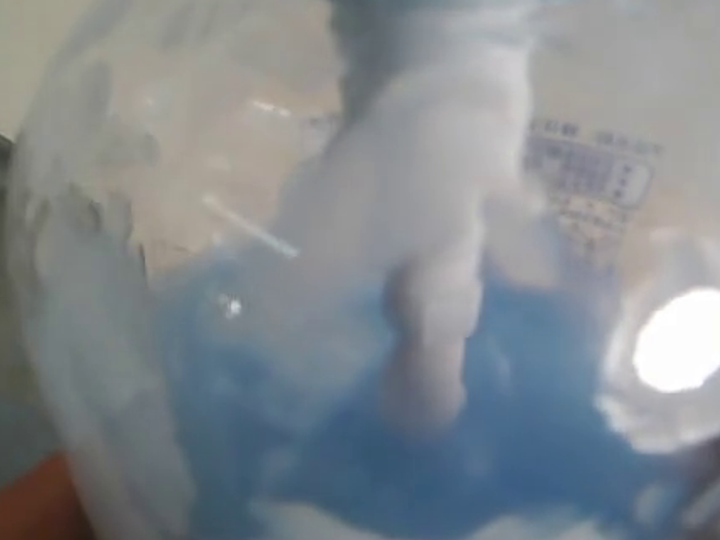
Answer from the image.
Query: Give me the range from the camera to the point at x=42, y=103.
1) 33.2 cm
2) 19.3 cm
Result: 1
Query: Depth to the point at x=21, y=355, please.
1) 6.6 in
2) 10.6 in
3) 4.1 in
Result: 2
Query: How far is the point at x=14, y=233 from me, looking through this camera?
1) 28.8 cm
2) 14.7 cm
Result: 1
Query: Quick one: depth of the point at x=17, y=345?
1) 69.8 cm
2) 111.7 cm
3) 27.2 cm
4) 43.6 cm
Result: 3
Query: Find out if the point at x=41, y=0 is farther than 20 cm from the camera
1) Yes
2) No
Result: 1
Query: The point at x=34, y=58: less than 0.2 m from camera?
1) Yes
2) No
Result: 2
